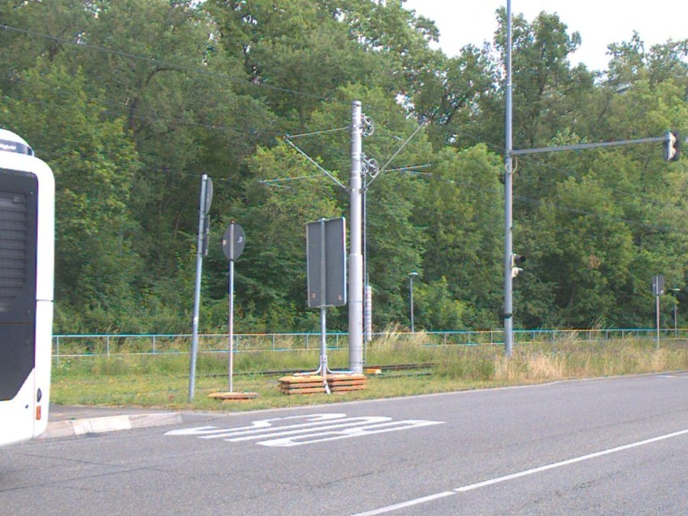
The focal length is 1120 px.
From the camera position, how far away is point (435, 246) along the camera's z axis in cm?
6222

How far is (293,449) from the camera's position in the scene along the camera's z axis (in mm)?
13249

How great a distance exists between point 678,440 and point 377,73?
177 feet

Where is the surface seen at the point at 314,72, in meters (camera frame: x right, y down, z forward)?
(-1.62, -9.92, 63.76)

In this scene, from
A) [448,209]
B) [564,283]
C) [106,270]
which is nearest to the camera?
[106,270]

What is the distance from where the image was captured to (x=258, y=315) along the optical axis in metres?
52.6

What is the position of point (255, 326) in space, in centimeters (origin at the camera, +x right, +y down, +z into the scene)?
(-394, 291, 5045)

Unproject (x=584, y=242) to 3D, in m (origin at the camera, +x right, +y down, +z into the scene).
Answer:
(15.07, -0.94, 69.64)

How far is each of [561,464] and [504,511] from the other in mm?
3198

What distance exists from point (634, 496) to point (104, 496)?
4.70 metres

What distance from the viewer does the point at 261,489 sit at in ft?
34.2

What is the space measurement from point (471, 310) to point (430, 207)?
605 centimetres

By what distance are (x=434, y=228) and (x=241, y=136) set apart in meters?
12.8

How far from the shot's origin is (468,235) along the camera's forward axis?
68770 mm

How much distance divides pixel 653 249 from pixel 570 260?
27.0 ft

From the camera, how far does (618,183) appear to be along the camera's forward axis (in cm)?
7618

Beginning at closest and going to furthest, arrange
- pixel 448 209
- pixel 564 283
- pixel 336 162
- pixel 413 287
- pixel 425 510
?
pixel 425 510 → pixel 336 162 → pixel 413 287 → pixel 448 209 → pixel 564 283

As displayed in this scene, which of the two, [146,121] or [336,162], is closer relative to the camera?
[336,162]

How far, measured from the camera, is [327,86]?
66.5 meters

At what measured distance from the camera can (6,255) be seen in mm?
10363

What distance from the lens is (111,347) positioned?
118 feet

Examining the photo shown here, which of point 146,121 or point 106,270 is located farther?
point 146,121
